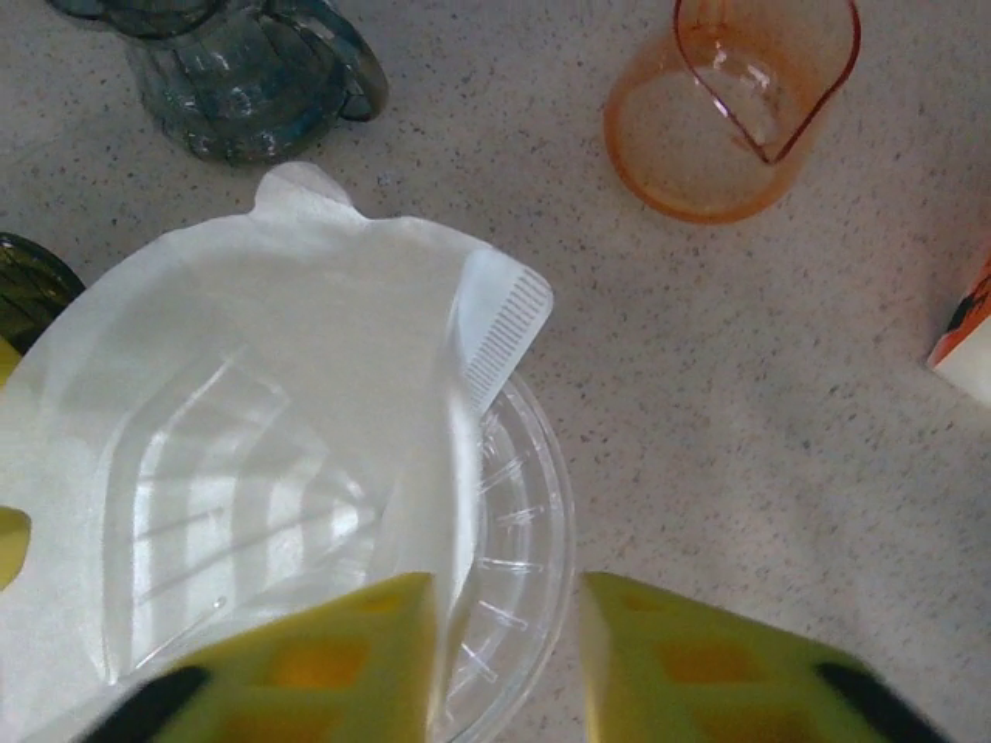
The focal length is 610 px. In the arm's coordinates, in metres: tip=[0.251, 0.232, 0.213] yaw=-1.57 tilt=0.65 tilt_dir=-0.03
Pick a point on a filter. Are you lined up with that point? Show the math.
Filter: at (279, 387)
Where the gripper would land if lowered vertically: (493, 527)
Offset right in the image ~ -0.052 m
Offset up in the image ~ 0.041 m
Image right, in the arm's axes = (cos(yaw), sin(yaw)) = (cos(-1.57), sin(-1.57)) = (0.001, -1.000)
Image up, in the arm's axes = (-sin(yaw), cos(yaw)) = (1.000, 0.001)
Move = offset right * image right + offset up * image up = -0.052 * (0.001, -1.000) + 0.041 * (1.000, 0.001) = (0.041, 0.052) m
New position = tip + move = (0.251, 0.232) + (0.041, 0.052) = (0.292, 0.284) m
Distance to move = sqrt(0.041**2 + 0.052**2) = 0.066 m
Lined up (within 0.02 m)? 0.066 >= 0.02, so no
